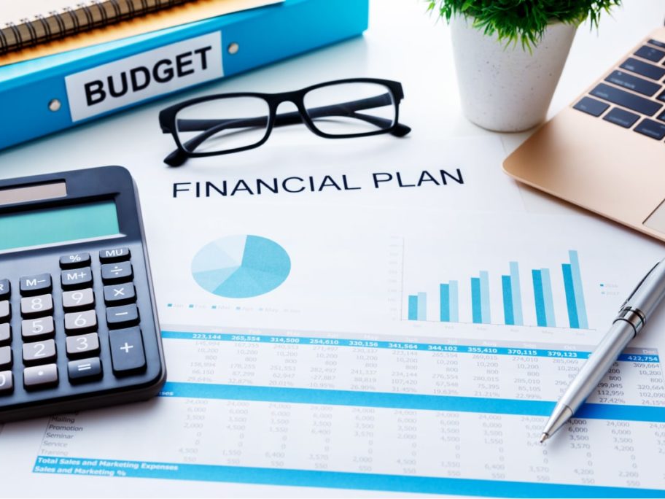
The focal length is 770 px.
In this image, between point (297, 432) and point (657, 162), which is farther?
point (657, 162)

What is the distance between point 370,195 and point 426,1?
0.52 ft

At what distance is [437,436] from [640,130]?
341 millimetres

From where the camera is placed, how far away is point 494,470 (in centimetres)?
44

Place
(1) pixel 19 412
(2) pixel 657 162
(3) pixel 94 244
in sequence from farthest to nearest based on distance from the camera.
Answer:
(2) pixel 657 162
(3) pixel 94 244
(1) pixel 19 412

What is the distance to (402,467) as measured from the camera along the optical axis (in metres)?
0.44

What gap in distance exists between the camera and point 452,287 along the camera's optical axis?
539mm

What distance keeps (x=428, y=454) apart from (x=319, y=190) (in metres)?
0.25

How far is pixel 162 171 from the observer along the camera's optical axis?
0.63 metres

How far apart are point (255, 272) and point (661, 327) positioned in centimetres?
28

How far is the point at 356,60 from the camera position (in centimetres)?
75

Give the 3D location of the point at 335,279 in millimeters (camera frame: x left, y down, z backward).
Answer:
(-2, 21, -542)

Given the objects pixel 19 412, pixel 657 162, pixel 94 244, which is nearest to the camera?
pixel 19 412

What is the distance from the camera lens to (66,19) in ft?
2.09

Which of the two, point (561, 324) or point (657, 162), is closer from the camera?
point (561, 324)

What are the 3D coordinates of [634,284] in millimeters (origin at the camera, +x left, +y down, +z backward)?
(-212, 25, -541)

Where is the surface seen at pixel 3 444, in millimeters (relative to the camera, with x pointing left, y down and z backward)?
(191, 113, -446)

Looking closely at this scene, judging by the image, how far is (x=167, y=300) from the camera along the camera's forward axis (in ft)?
1.73

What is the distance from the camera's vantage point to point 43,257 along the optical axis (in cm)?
51

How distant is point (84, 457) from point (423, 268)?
257mm

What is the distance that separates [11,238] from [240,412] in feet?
0.67

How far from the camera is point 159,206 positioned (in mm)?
595
